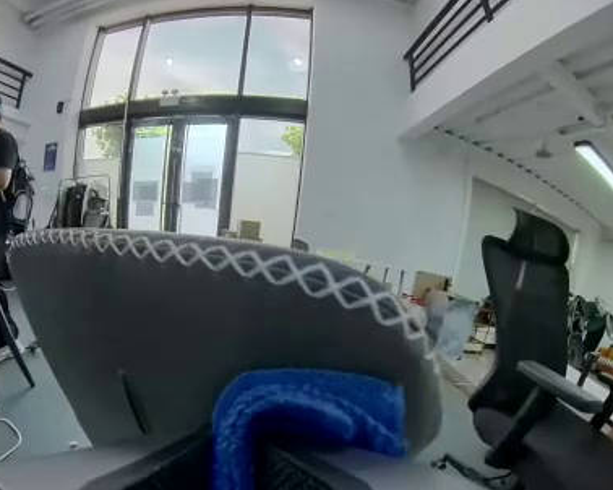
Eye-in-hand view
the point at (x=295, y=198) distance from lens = 3.4 m.
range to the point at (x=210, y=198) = 3.3 m.
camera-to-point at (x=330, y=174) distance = 3.2 m.
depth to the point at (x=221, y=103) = 3.2 m.
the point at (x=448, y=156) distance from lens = 3.4 m.
